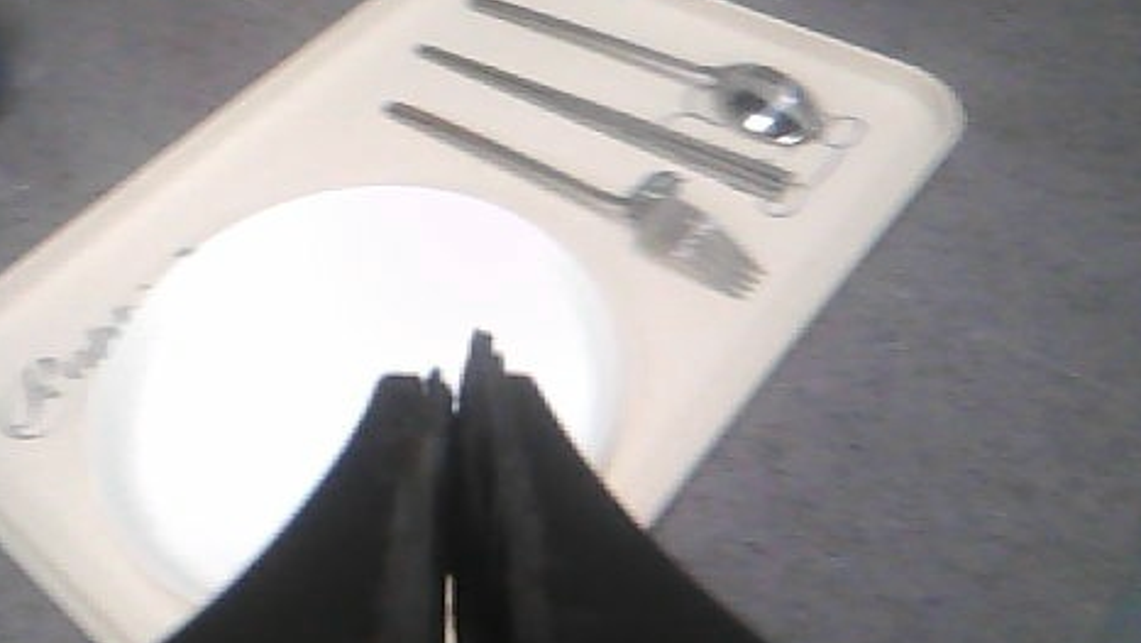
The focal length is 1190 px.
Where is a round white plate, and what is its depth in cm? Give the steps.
Pixel: (340, 365)
Endpoints: (88, 462), (581, 273)
Size in the image = sqrt((581 - 88)^2 + (462 - 273)^2) = 528 px
Actual size ≈ 18.1 cm
Distance = focal length * actual size / size in the image = 1190 * 18.1 / 528 = 40.8 cm
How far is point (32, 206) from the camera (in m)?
0.530
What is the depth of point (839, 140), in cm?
49.1
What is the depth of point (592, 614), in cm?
7.1
